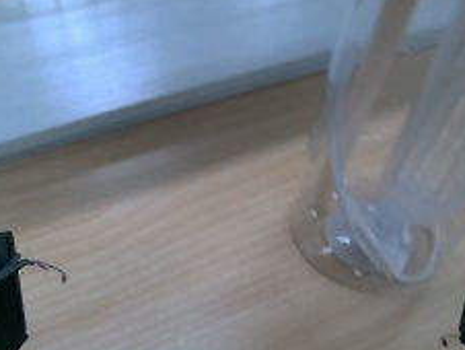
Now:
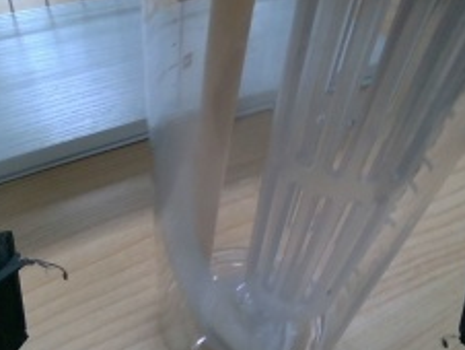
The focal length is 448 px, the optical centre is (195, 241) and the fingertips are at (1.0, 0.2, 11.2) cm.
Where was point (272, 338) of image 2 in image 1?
[394, 245]
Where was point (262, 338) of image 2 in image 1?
[385, 245]
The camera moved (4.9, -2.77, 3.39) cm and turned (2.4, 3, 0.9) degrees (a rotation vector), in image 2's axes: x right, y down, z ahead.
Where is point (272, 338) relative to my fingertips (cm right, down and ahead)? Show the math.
Match in image 1: (394, 245)
Lens distortion: small
With the camera's turn undone = (394, 245) rotated by (-2.4, -3, -0.9) degrees = (367, 261)
Parallax in x = 367 - 272 = 95 px
Pixels from centre = 367 - 195 = 172 px
Depth = (focal length × move right - pixels from centre × move ahead) / parallax = (448 × 4.9 - 172 × 3.39) / 95 = (2195.2 - 583.08) / 95 = 1612.12 / 95 = 17.0 cm
Right of the camera = (x - centre x) × depth / focal length = (272 - 195) × 17.0 / 448 = 2.9 cm
Down from the camera = (y - centre y) × depth / focal length = (338 - 241) × 17.0 / 448 = 3.7 cm
From the fingertips = (right, down, depth) - fingertips = (2.9, 3.7, 17.0) - (1.0, 0.2, 11.2) = (1.9, 3.5, 5.8) cm
Between the fingers? no
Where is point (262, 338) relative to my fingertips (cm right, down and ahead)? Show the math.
Match in image 1: (385, 245)
Lens distortion: small
With the camera's turn undone = (385, 245) rotated by (-2.4, -3, -0.9) degrees = (358, 261)
Parallax in x = 358 - 262 = 96 px
Pixels from centre = 358 - 195 = 163 px
Depth = (focal length × move right - pixels from centre × move ahead) / parallax = (448 × 4.9 - 163 × 3.39) / 96 = (2195.2 - 552.57) / 96 = 1642.63 / 96 = 17.1 cm
Right of the camera = (x - centre x) × depth / focal length = (262 - 195) × 17.1 / 448 = 2.6 cm
Down from the camera = (y - centre y) × depth / focal length = (338 - 241) × 17.1 / 448 = 3.7 cm
From the fingertips = (right, down, depth) - fingertips = (2.6, 3.7, 17.1) - (1.0, 0.2, 11.2) = (1.6, 3.5, 5.9) cm
Between the fingers? no
